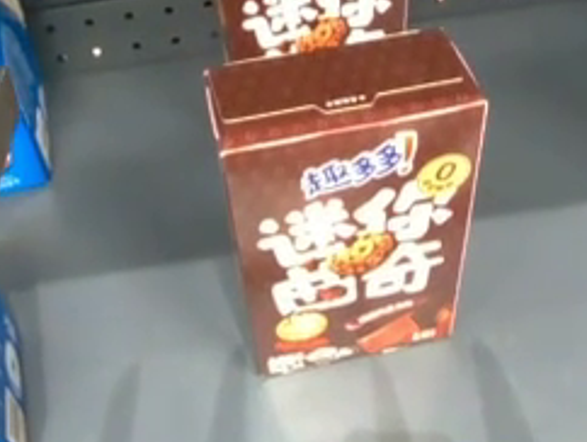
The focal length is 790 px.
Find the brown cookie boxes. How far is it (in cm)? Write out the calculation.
Position in the image: (348, 195)
Opposite edges: (232, 223), (476, 178)
Size in pixels = sqrt((476 - 232)^2 + (223 - 178)^2) = 248 px
Actual size: about 9.6 cm
Distance from the camera = focal length * actual size / size in pixels = 790 * 9.6 / 248 = 30.6 cm
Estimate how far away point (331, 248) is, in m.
0.317
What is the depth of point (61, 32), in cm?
51.0
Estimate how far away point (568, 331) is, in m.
0.364
